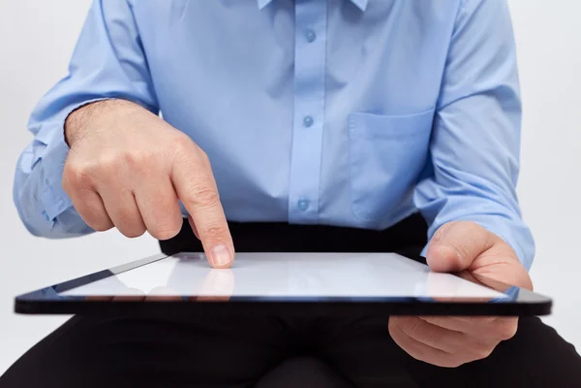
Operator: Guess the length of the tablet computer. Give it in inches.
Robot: End to end, the tablet computer spans about 9.4 inches.
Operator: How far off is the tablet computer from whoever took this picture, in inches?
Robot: The range from the camera to the tablet computer is 17.2 inches.
